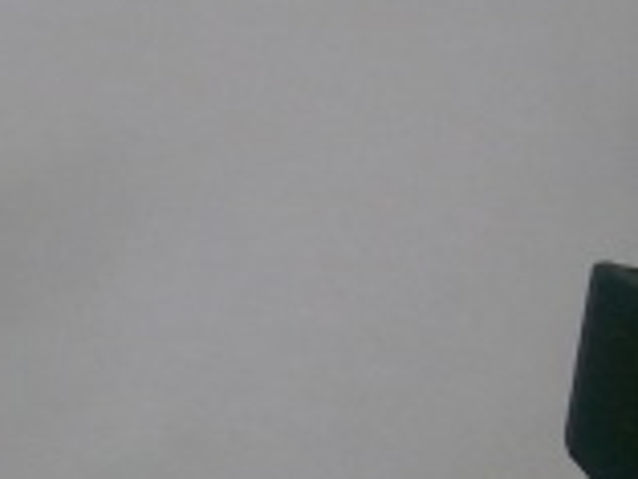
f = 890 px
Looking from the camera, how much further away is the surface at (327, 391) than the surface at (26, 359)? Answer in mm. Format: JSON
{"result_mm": 33}

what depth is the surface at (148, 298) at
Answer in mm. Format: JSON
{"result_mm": 223}

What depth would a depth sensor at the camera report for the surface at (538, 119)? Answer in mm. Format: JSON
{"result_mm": 318}

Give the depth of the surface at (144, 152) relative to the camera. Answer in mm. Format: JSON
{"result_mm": 242}

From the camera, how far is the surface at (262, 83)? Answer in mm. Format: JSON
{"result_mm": 272}

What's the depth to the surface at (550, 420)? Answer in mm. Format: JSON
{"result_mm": 263}

